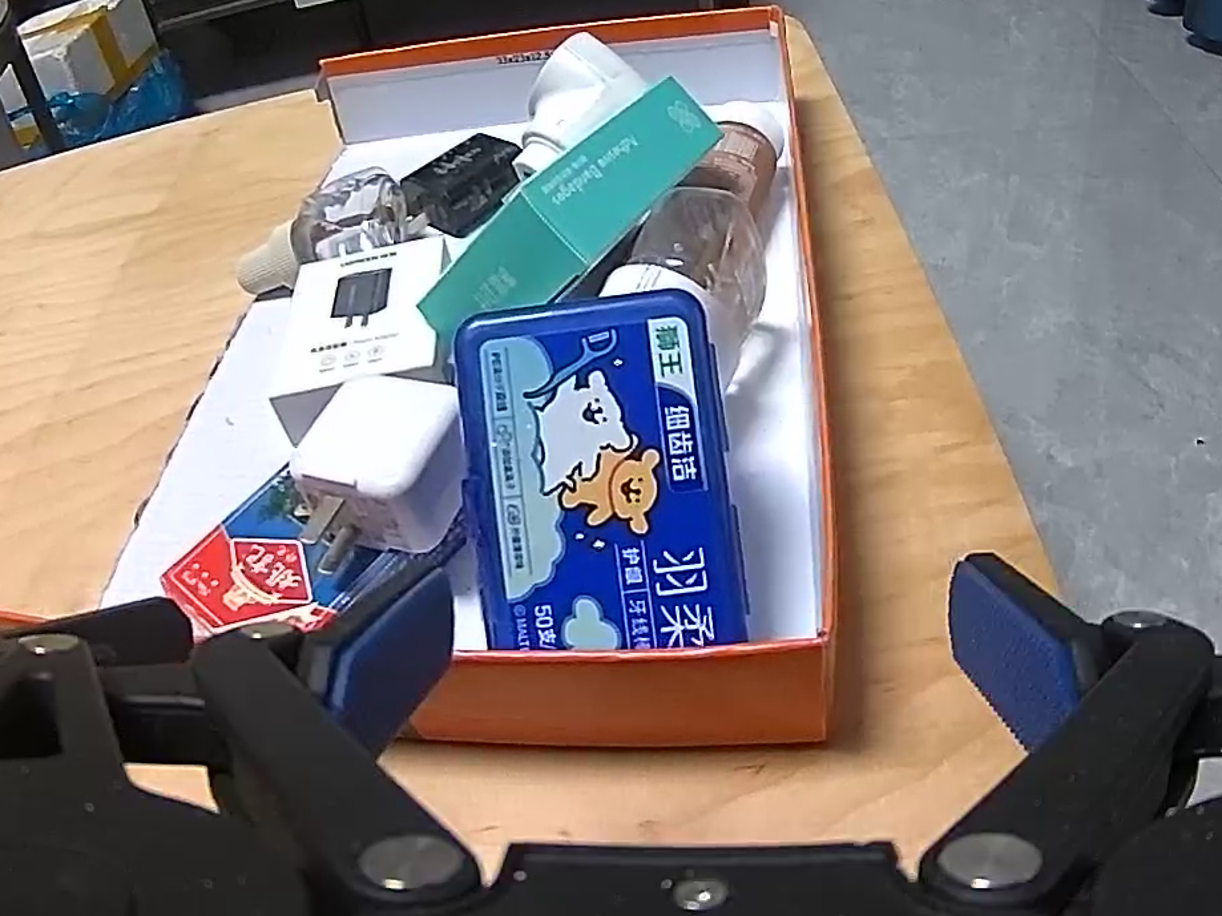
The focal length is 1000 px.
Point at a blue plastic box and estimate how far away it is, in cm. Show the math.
Location: (601, 523)
Opposite edges: (465, 495), (725, 463)
Size in the image = √((725 - 465)² + (495 - 463)²) = 262 px
Real size ≈ 6.0 cm
Depth = focal length × real size / size in the image = 1000 × 6.0 / 262 = 22.9 cm
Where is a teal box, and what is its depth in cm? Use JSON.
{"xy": [572, 212], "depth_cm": 28.4}
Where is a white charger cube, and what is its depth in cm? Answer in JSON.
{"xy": [387, 451], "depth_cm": 24.8}
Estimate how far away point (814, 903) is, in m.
0.053
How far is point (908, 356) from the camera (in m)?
0.327
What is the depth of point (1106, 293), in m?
0.951
